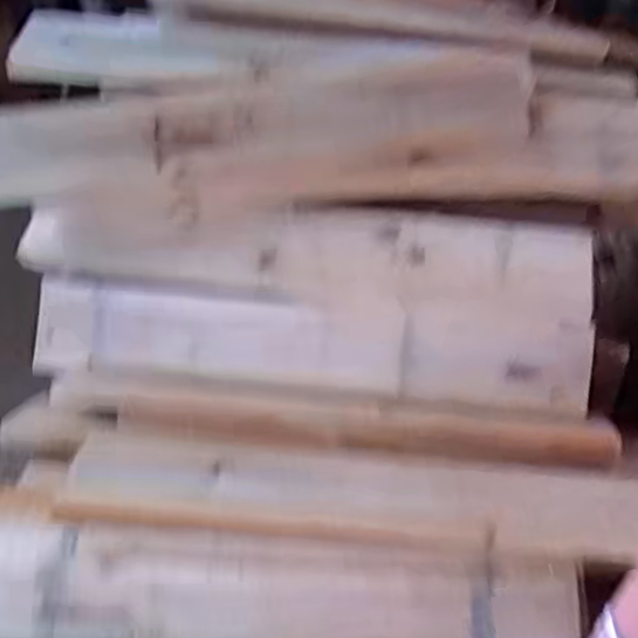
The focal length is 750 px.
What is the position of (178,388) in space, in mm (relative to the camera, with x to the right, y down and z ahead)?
(-126, 62, 679)

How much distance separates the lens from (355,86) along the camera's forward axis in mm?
660

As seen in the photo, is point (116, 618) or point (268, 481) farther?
point (268, 481)

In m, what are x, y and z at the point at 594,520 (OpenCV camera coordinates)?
(0.200, 0.147, 0.539)

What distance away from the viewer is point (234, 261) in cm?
67.8

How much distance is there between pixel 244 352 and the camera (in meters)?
0.673

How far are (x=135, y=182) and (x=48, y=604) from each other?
36.5 centimetres

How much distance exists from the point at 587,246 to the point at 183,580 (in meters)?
0.403

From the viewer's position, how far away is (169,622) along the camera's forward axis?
48.9 cm

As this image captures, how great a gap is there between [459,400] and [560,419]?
8.5cm

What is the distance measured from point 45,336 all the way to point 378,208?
1.095 ft

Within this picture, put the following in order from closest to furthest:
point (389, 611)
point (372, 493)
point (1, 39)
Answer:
point (389, 611) < point (372, 493) < point (1, 39)

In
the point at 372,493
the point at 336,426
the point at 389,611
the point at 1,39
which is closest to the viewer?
the point at 389,611

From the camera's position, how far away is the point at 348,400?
0.663 m

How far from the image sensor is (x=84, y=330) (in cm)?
70.2

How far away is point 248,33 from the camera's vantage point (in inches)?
31.45

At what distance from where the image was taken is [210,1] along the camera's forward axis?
820 mm

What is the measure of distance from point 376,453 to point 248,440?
0.375 ft

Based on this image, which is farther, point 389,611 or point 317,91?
point 317,91

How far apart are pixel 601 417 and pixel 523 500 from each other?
11.6 cm

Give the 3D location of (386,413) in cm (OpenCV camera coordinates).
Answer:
(5.9, 8.2, 64.4)

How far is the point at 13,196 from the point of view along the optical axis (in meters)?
0.689
